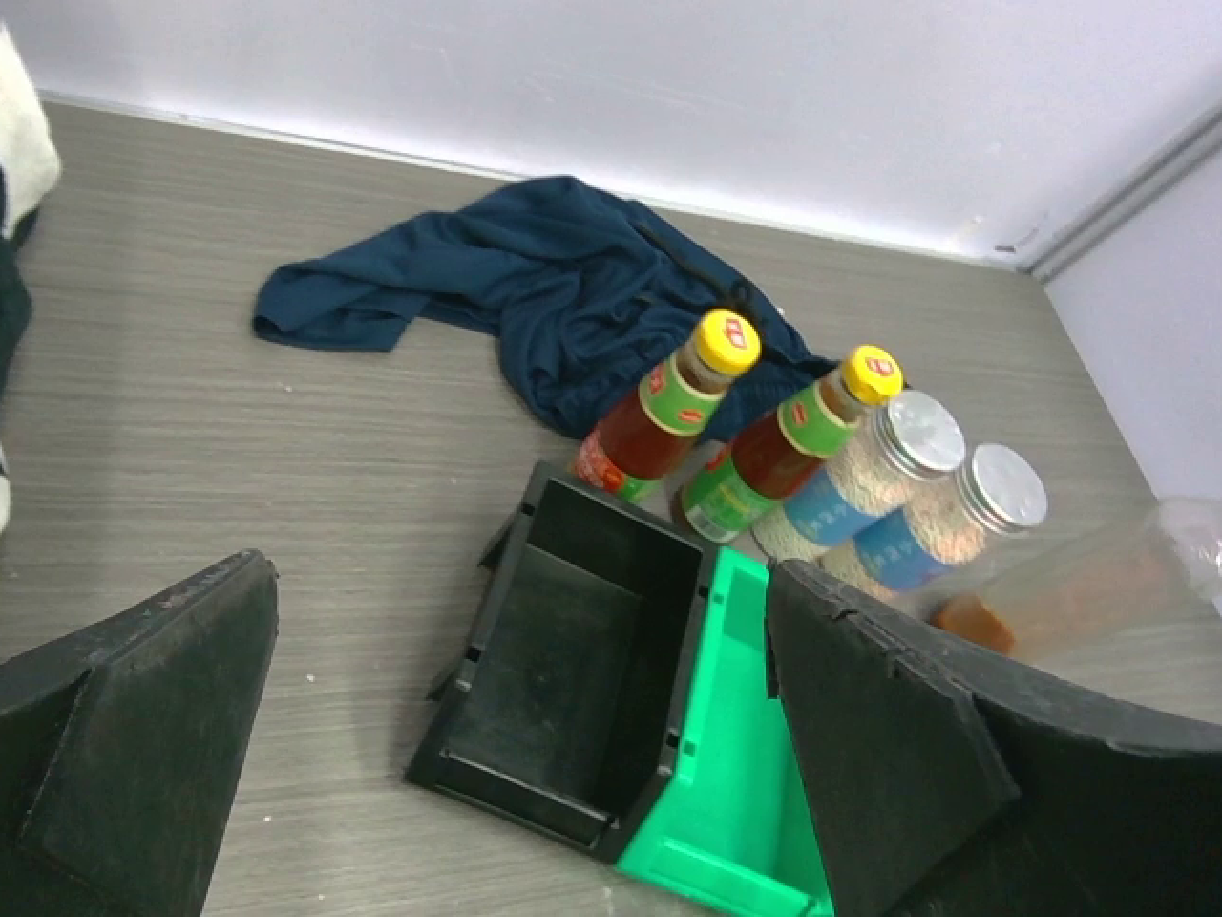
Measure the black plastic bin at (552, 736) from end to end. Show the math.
Actual size ~ 18.0 cm
Edges: (514, 820), (641, 510)
Apparent size = sqrt((641 - 514)**2 + (820 - 510)**2) = 335 px
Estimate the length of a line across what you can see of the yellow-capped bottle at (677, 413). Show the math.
Actual size ~ 4.3 cm
Edges: (642, 378), (698, 434)
Apparent size = sqrt((698 - 642)**2 + (434 - 378)**2) = 79 px
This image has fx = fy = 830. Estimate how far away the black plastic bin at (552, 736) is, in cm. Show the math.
Depth = focal length * actual size / apparent size = 830 * 18.0 / 335 = 44.6 cm
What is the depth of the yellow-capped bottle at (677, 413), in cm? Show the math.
Depth = focal length * actual size / apparent size = 830 * 4.3 / 79 = 45.2 cm
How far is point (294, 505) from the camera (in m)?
0.492
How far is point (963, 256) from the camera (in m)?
0.895
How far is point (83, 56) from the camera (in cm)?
57.4
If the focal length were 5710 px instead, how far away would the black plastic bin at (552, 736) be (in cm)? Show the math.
Depth = focal length * actual size / apparent size = 5710 * 18.0 / 335 = 306.8 cm
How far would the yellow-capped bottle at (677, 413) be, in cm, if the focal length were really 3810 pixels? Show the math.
Depth = focal length * actual size / apparent size = 3810 * 4.3 / 79 = 207.4 cm
